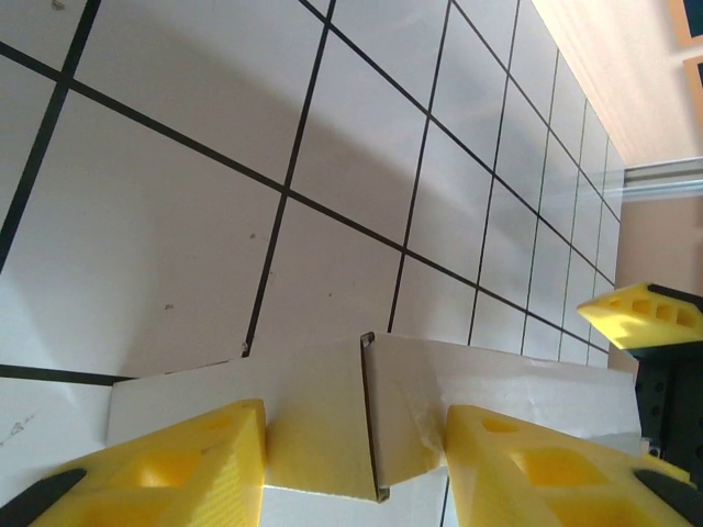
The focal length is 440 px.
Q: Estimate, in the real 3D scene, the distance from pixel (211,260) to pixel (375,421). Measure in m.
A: 0.132
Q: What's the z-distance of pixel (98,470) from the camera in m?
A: 0.064
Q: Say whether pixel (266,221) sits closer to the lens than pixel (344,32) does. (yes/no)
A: yes
